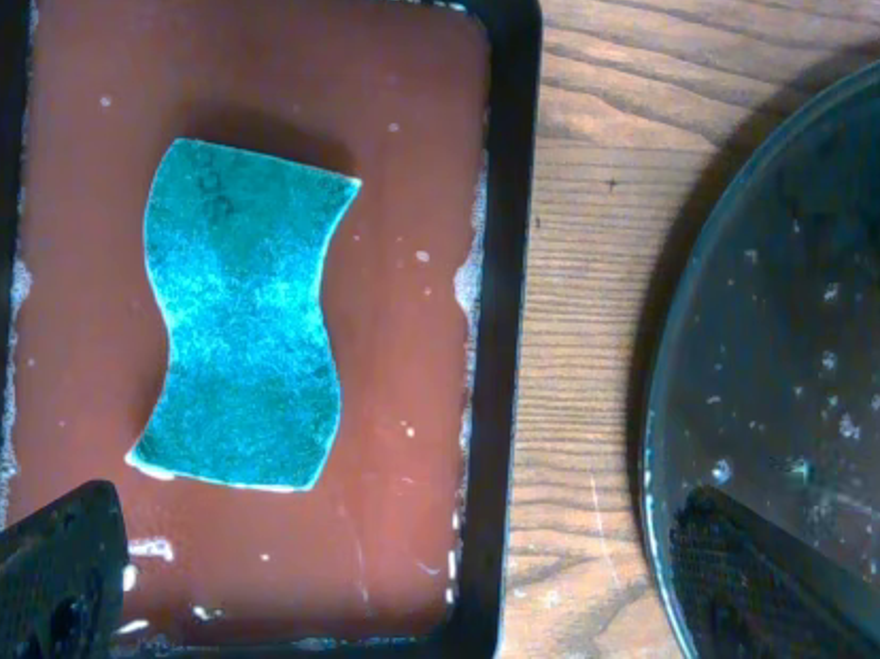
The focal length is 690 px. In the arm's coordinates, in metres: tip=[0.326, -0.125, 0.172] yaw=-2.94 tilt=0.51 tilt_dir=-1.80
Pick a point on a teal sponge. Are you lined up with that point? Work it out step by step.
Teal sponge: pixel (243, 313)
Where the gripper would land: (297, 373)
Gap right in the image ≈ -0.019 m
Gap up in the image ≈ 0.021 m
Image right, in the arm's axes = (cos(yaw), sin(yaw)) = (cos(-2.94), sin(-2.94)) = (-0.980, -0.200)
Image up, in the arm's axes = (-sin(yaw), cos(yaw)) = (0.200, -0.980)
Move = gap right × image right + gap up × image up = -0.019 × (-0.980, -0.200) + 0.021 × (0.200, -0.980) = (0.023, -0.017) m
Target = tip + move = (0.326, -0.125) + (0.023, -0.017) = (0.349, -0.142) m
Distance to move = √(0.023² + (-0.017)²) = 0.029 m
Lined up (within 0.02 m)? 0.029 ≥ 0.02, so no
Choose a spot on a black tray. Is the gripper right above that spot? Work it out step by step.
Black tray: pixel (779, 319)
Where the gripper would land: (297, 373)
Gap right in the image ≈ 0.217 m
Gap up in the image ≈ 0.016 m
Image right, in the arm's axes = (cos(yaw), sin(yaw)) = (cos(-2.94), sin(-2.94)) = (-0.980, -0.200)
Image up, in the arm's axes = (-sin(yaw), cos(yaw)) = (0.200, -0.980)
Move = gap right × image right + gap up × image up = 0.217 × (-0.980, -0.200) + 0.016 × (0.200, -0.980) = (-0.209, -0.059) m
Target = tip + move = (0.326, -0.125) + (-0.209, -0.059) = (0.117, -0.184) m
Distance to move = √((-0.209)² + (-0.059)²) = 0.217 m
Lined up (within 0.02 m)? 0.217 ≥ 0.02, so no
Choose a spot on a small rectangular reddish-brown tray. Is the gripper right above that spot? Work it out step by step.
Small rectangular reddish-brown tray: pixel (77, 86)
Where the gripper would land: (297, 373)
Gap right in the image ≈ -0.078 m
Gap up in the image ≈ 0.103 m
Image right, in the arm's axes = (cos(yaw), sin(yaw)) = (cos(-2.94), sin(-2.94)) = (-0.980, -0.200)
Image up, in the arm's axes = (-sin(yaw), cos(yaw)) = (0.200, -0.980)
Move = gap right × image right + gap up × image up = -0.078 × (-0.980, -0.200) + 0.103 × (0.200, -0.980) = (0.097, -0.085) m
Target = tip + move = (0.326, -0.125) + (0.097, -0.085) = (0.423, -0.210) m
Distance to move = √(0.097² + (-0.085)²) = 0.129 m
Lined up (within 0.02 m)? 0.129 ≥ 0.02, so no
